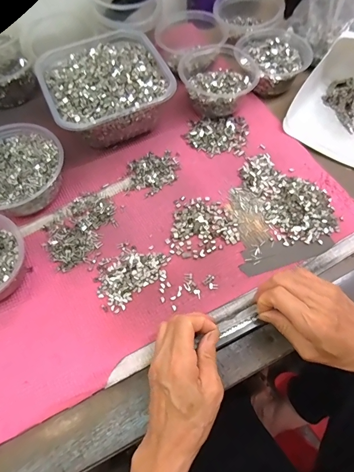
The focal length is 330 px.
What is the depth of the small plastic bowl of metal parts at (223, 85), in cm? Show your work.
Edges: (179, 76), (260, 76)
True size ≈ 12.6 cm
Size in pixels = 260 - 179 = 81 px
Depth = focal length × true size / size in pixels = 330 × 12.6 / 81 = 51.3 cm
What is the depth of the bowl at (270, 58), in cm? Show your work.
Edges: (236, 44), (313, 58)
True size ≈ 12.9 cm
Size in pixels = √((313 - 236)² + (58 - 44)²) = 78 px
Depth = focal length × true size / size in pixels = 330 × 12.9 / 78 = 54.6 cm
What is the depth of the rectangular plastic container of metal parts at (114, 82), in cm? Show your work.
Edges: (50, 112), (168, 66)
True size ≈ 19.1 cm
Size in pixels = √((168 - 50)² + (112 - 66)²) = 127 px
Depth = focal length × true size / size in pixels = 330 × 19.1 / 127 = 49.6 cm
